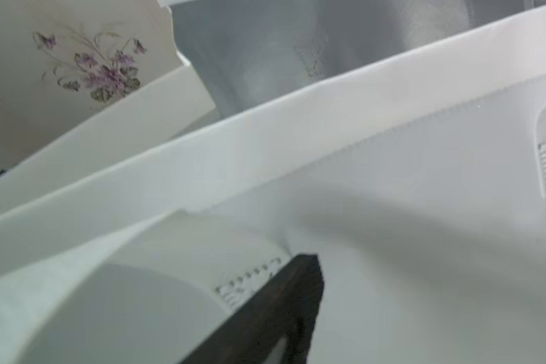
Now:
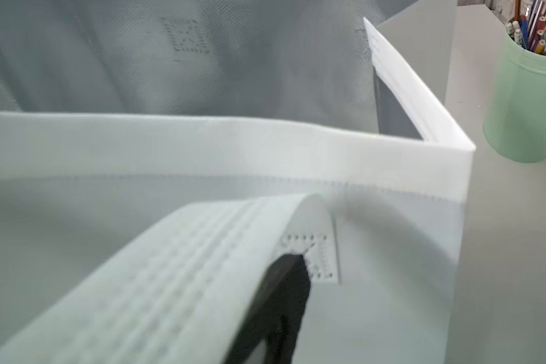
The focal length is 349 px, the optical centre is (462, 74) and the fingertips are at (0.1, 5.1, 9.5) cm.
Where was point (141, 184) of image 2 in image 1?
[431, 123]
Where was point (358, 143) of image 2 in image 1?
out of view
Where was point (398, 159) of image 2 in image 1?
out of view
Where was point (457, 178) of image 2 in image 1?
out of view
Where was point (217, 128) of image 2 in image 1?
[502, 32]
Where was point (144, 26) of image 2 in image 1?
[279, 62]
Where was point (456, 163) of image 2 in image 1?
out of view
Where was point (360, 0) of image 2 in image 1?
out of view
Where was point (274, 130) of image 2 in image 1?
out of view
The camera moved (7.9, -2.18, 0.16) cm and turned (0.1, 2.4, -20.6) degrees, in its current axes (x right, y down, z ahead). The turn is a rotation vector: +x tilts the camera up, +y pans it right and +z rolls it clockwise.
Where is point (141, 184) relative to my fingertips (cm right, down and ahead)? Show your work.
Same point in image 1: (431, 123)
Lens distortion: small
With the camera's turn undone = (431, 123) rotated by (-0.1, -2.4, 20.6) degrees = (401, 107)
Disparity in x = 401 − 141 = 260 px
Pixels from centre = 401 − 462 = -61 px
Depth = (focal length × move right − pixels from centre × move ahead) / disparity = (349 × 7.9 − (-61) × 0.16) / 260 = (2757.1 − (-9.76)) / 260 = 2766.86 / 260 = 10.6 cm
Right of the camera ≈ -9.8 cm
Down from the camera ≈ 3.1 cm
From the fingertips = (right, down, depth) − fingertips = (-9.8, 3.1, 10.6) − (0.1, 5.1, 9.5) = (-9.9, -2.0, 1.1) cm
Would the fingertips close on that exact spot? no
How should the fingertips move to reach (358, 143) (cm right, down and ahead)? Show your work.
Same point in image 1: out of view, so can't triangulate
Estimated depth ≈ 10.0 cm
Right of the camera ≈ -3.0 cm
Down from the camera ≈ 1.8 cm
From the fingertips = (right, down, depth) − fingertips = (-3.0, 1.8, 10.0) − (0.1, 5.1, 9.5) = (-3.1, -3.3, 0.5) cm
Would the fingertips close on that exact spot? no
